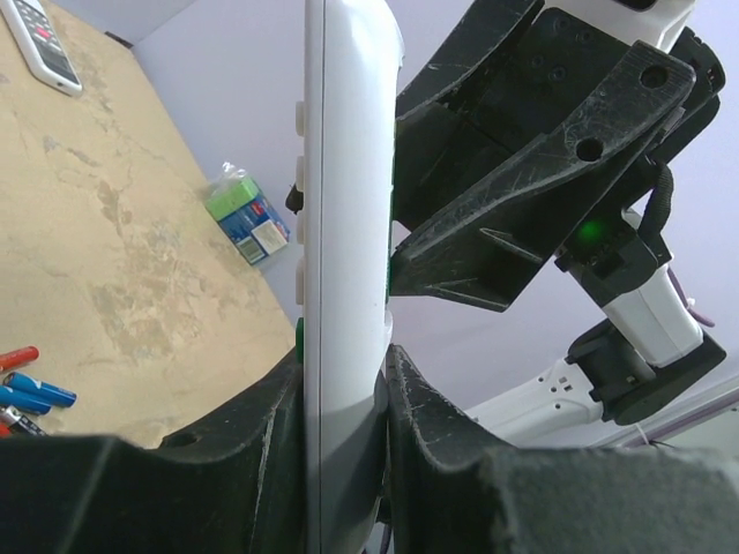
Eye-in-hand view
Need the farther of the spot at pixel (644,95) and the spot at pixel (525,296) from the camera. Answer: I think the spot at pixel (525,296).
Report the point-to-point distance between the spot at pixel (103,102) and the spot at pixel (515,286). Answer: Around 61.8 centimetres.
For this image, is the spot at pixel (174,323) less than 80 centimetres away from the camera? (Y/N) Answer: Y
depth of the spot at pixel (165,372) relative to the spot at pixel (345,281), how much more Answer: Around 33.1 centimetres deeper.
